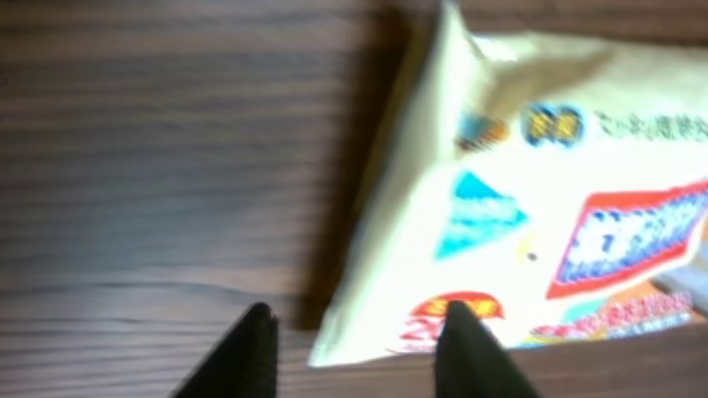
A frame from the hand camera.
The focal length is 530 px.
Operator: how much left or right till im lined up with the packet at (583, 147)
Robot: The side offset from the fingertips to the packet at (583, 147) works out to 69 millimeters right.
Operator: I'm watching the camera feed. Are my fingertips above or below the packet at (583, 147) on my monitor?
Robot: The fingertips appear below the packet at (583, 147) in the image.
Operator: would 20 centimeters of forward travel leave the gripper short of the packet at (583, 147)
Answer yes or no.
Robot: No.
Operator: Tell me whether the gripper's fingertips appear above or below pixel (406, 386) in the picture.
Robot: The gripper's fingertips appear above pixel (406, 386) in the picture.
